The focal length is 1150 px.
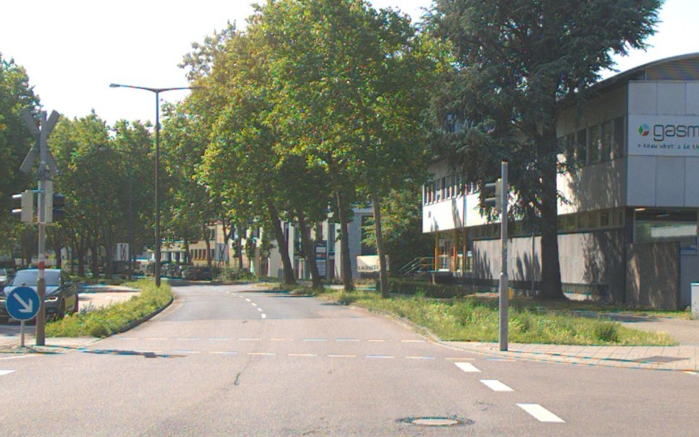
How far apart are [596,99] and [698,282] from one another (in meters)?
16.2

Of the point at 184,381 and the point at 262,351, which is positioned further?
the point at 262,351

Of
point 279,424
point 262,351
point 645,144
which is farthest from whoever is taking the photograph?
point 645,144

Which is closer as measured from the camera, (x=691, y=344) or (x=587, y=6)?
(x=691, y=344)

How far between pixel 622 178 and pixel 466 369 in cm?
2989

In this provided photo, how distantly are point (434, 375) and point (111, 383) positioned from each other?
4.49 meters

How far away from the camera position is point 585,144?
44018mm

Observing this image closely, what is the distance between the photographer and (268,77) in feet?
170

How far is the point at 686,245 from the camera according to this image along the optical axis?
46.2 m

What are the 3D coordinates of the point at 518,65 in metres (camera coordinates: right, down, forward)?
(6.99, -6.01, 47.39)

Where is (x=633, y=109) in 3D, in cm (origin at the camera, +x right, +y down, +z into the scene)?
(1117, -406, 4489)

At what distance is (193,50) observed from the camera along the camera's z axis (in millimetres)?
65817

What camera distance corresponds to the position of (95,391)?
13.3 m

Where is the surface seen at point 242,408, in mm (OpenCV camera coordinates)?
(-1108, 1862, 11820)

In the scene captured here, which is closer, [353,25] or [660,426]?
[660,426]

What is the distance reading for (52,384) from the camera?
46.2 ft

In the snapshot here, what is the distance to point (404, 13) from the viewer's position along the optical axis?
41295mm

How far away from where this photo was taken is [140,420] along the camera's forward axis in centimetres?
1088

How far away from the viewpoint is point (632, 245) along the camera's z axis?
45.6 meters

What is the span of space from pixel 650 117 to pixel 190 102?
133 feet

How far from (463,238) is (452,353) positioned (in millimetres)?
54937

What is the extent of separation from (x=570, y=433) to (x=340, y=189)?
44.1 metres

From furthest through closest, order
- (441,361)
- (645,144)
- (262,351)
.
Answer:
(645,144) → (262,351) → (441,361)
